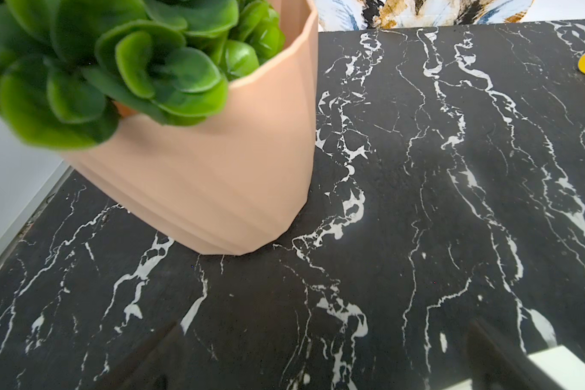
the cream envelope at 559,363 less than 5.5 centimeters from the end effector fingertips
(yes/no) no
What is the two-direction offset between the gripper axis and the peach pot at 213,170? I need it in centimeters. 4.5 centimeters left, 3.7 centimeters up
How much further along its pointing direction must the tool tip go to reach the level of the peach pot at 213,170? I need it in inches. about 1.6 inches
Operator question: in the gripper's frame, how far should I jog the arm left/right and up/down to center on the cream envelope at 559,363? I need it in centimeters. 11.3 centimeters right, 5.3 centimeters down
